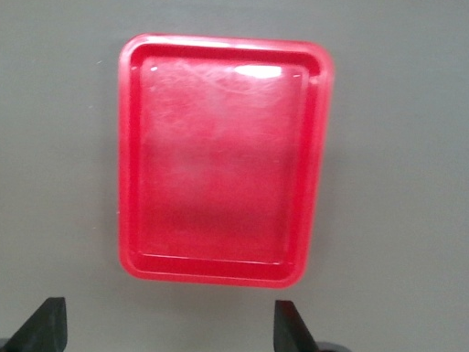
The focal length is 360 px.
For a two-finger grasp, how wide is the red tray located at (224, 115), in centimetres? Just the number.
26.4
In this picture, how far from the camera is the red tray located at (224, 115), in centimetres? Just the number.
47.8
